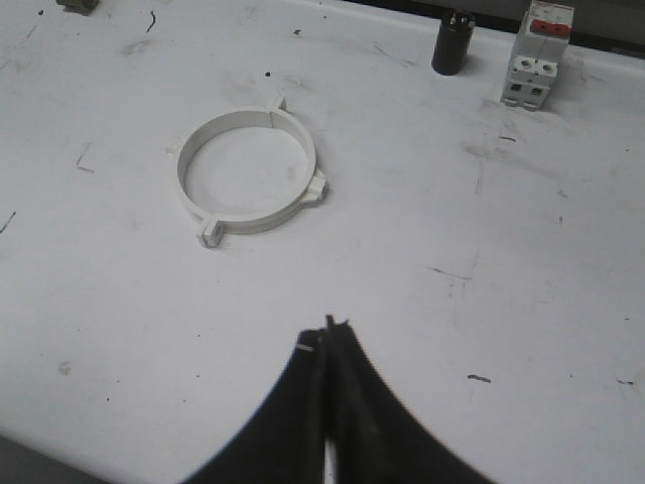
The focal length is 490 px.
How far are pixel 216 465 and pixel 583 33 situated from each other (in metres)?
0.555

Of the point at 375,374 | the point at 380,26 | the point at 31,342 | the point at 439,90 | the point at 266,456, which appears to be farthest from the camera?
the point at 380,26

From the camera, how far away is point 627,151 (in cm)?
43.1

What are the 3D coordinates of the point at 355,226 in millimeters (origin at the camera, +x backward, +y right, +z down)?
(-406, 29, -3)

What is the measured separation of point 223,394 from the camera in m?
0.344

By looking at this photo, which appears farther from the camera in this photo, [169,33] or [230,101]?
[169,33]

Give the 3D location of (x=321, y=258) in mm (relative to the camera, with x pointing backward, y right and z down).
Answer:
(-393, 2, 22)

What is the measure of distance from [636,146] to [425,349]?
0.265m

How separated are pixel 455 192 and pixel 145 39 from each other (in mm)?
353

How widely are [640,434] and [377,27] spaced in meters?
0.419

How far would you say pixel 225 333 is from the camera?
0.365 meters

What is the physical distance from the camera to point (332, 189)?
1.392 ft

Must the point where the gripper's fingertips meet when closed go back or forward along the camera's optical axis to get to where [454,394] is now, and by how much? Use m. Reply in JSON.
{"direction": "forward", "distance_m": 0.223}

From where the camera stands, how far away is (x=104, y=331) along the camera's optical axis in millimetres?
369

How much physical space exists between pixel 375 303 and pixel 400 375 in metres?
0.055

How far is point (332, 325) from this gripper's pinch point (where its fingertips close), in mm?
253

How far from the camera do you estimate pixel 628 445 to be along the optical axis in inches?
12.63

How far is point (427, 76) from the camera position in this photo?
1.581ft

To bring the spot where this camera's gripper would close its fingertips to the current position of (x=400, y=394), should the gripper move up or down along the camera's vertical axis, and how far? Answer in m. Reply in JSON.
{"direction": "down", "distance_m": 0.080}

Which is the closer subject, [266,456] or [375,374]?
[266,456]

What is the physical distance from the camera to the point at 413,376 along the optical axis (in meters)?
0.346

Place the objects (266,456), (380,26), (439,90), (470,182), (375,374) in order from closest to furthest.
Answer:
(266,456)
(375,374)
(470,182)
(439,90)
(380,26)

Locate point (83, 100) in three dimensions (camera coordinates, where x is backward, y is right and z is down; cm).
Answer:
(-48.1, -22.7, -12.5)

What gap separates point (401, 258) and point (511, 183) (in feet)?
0.390

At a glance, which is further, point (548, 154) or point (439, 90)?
point (439, 90)

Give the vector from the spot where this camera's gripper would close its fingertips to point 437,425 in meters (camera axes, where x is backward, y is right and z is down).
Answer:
(-0.214, 0.075, 0.097)

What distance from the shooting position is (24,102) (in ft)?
1.583
